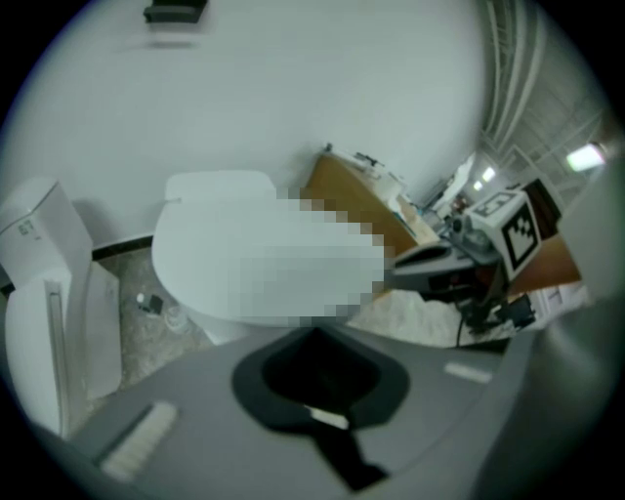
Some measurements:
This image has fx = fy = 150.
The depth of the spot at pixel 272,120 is 495 mm.
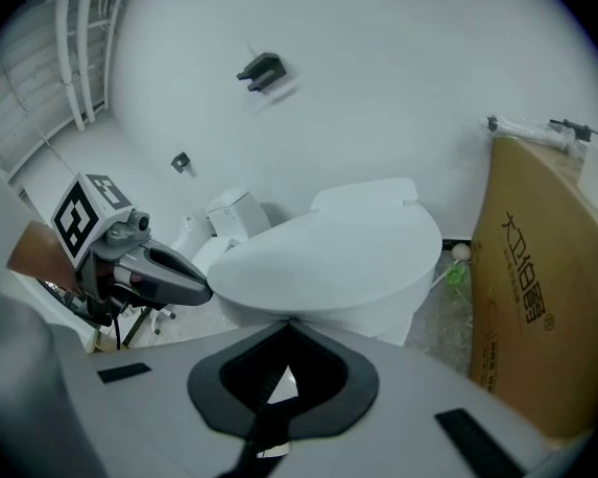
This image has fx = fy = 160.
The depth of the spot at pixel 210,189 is 1328 mm.
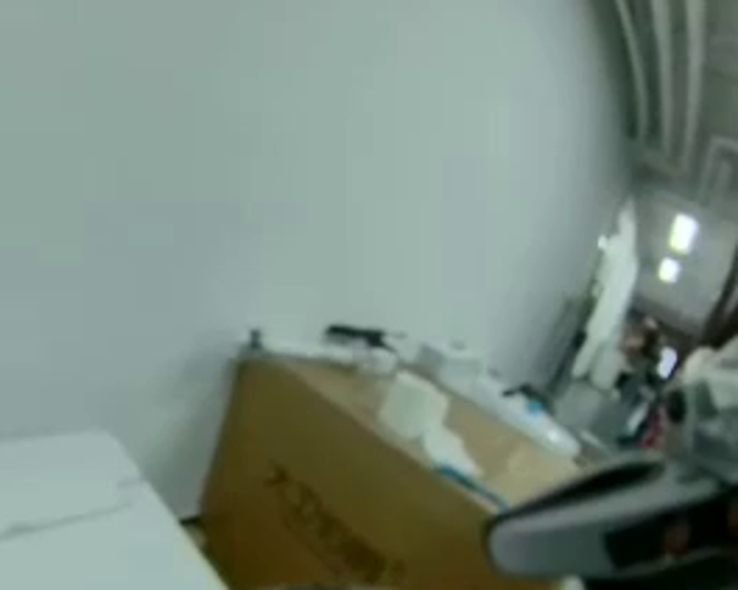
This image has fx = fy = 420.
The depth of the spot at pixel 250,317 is 954 mm.
